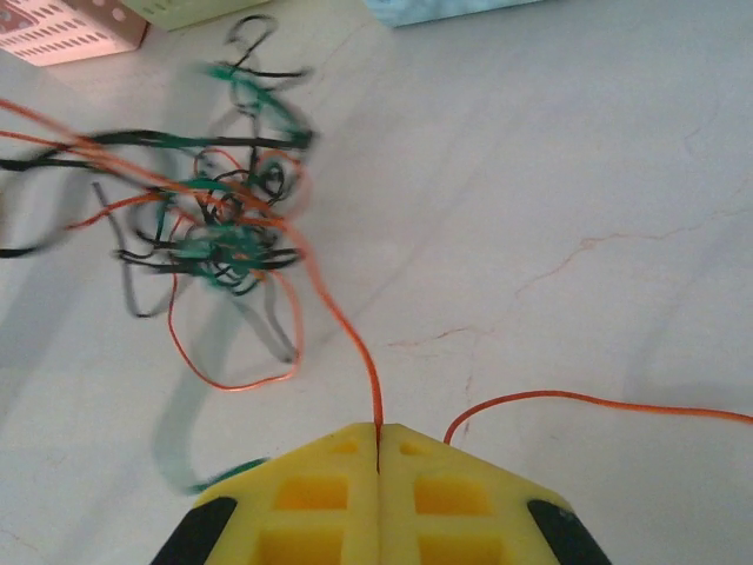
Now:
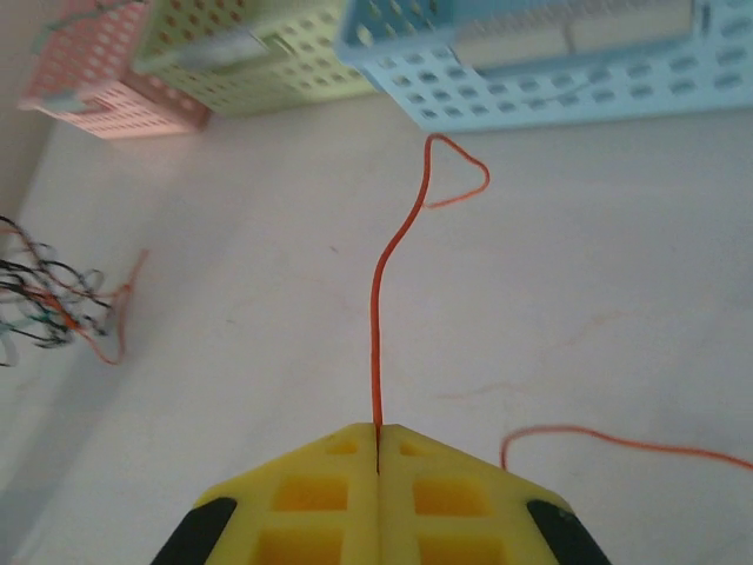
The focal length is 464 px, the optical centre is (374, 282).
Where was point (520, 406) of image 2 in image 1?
[489, 352]
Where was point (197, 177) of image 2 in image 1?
[133, 102]
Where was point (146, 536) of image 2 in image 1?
[73, 505]
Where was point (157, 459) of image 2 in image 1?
[86, 420]
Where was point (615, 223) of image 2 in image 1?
[616, 117]
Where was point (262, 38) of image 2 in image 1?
out of view
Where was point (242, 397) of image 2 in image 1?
[175, 349]
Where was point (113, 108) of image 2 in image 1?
[30, 18]
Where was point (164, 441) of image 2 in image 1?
[93, 401]
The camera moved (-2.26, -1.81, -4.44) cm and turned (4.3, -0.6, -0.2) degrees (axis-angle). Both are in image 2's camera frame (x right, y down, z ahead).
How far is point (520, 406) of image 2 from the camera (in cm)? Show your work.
In image 1: (489, 352)
Lens distortion: small
With the camera's turn undone = (489, 352) rotated by (-4.3, 0.6, 0.2) degrees = (496, 389)
Parallax in x = 496 - 520 = -24 px
Pixels from centre = 496 - 374 = 122 px
Depth = (focal length · move right - pixels from centre · move ahead) / parallax = (464 · (-2.26) - 122 · (-4.44)) / (-24) = (-1048.64 - (-541.68)) / (-24) = -506.96 / (-24) = 21.1 cm
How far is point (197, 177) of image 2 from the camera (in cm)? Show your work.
In image 1: (133, 102)
Lens distortion: small
With the camera's turn undone = (133, 102) rotated by (-4.3, 0.6, 0.2) degrees = (146, 141)
Parallax in x = 146 - 197 = -51 px
Pixels from centre = 146 - 374 = -228 px
Depth = (focal length · move right - pixels from centre · move ahead) / parallax = (464 · (-2.26) - (-228) · (-4.44)) / (-51) = (-1048.64 - 1012.32) / (-51) = -2060.96 / (-51) = 40.4 cm
